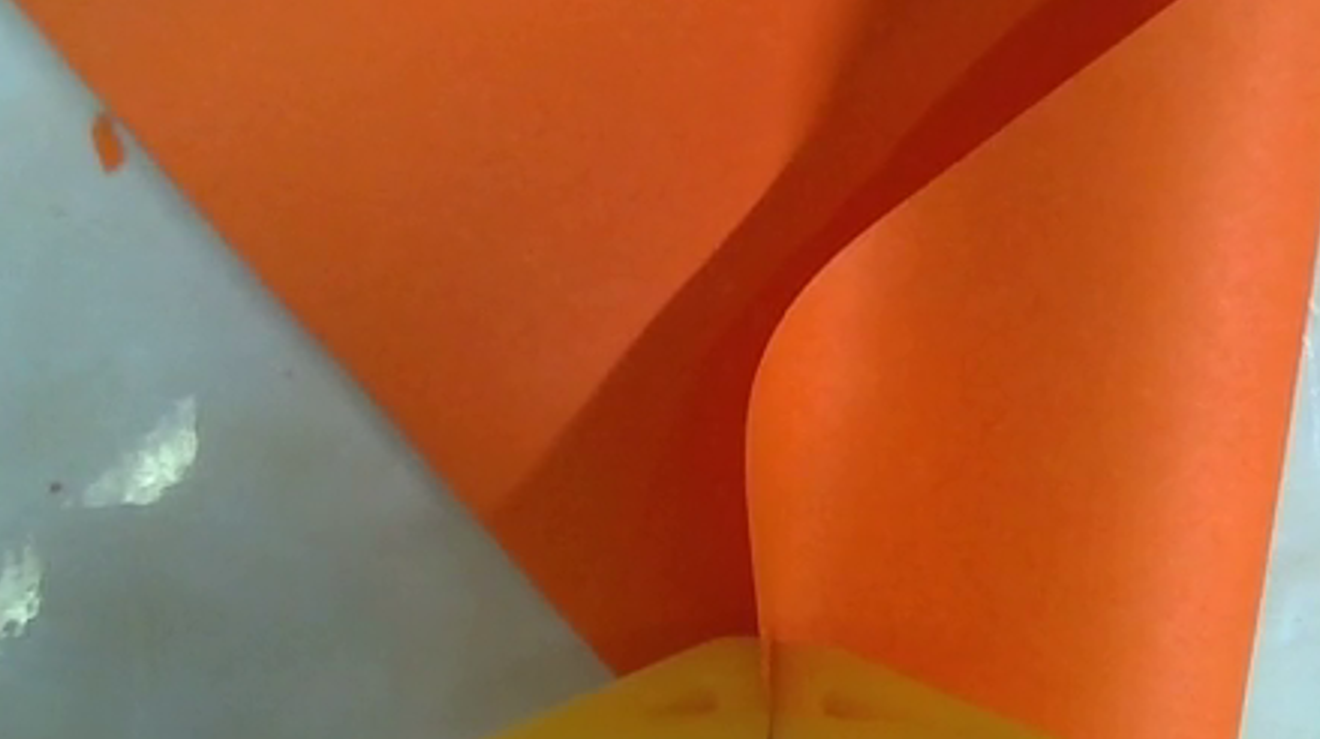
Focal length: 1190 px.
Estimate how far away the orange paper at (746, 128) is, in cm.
9.6
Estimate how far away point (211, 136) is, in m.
0.083
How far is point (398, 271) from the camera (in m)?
0.087
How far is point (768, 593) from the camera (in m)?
0.096
